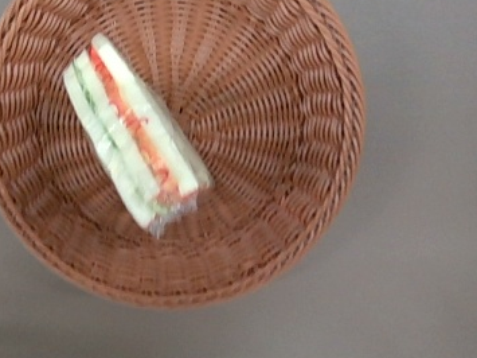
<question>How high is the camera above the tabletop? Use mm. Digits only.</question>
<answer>441</answer>
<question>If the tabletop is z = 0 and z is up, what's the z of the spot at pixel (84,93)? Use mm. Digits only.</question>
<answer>52</answer>
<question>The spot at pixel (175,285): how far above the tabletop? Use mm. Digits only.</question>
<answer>44</answer>
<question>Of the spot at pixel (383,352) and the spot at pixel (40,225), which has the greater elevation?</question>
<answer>spot at pixel (40,225)</answer>
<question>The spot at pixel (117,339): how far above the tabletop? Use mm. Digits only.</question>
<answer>0</answer>
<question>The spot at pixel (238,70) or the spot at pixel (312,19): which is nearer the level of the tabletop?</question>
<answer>spot at pixel (238,70)</answer>
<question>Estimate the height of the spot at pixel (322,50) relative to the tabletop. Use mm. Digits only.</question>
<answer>50</answer>
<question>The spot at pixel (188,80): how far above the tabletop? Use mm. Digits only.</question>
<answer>22</answer>
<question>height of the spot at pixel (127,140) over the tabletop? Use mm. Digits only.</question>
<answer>96</answer>
